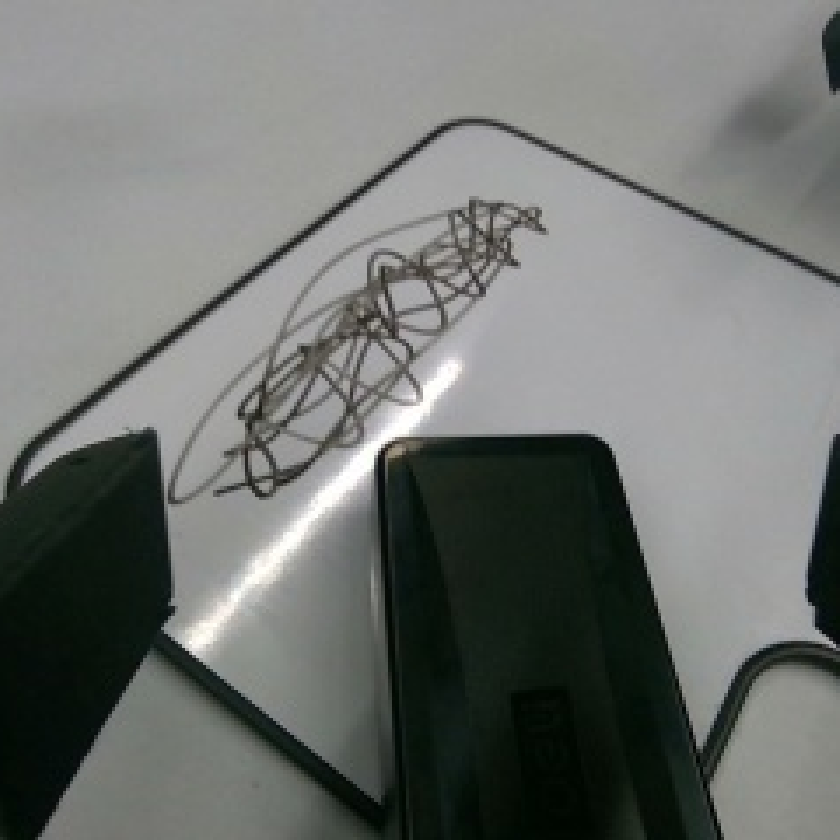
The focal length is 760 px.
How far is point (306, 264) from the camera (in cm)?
22.2
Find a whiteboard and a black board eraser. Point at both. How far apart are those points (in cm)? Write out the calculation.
Whiteboard: at (509, 299), depth ≈ 22.0 cm
Black board eraser: at (540, 729), depth ≈ 12.0 cm
Gap across the image ≈ 8.4 cm
Depth gap = 22.0 - 12.0 = 10.0 cm
Straight-line distance = sqrt(gap across the image^2 + depth gap^2) = sqrt(8.4^2 + 10.0^2) = 13.1 cm
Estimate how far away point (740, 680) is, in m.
0.16
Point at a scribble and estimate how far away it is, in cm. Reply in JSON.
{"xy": [334, 372], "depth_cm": 19.9}
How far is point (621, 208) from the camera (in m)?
0.25
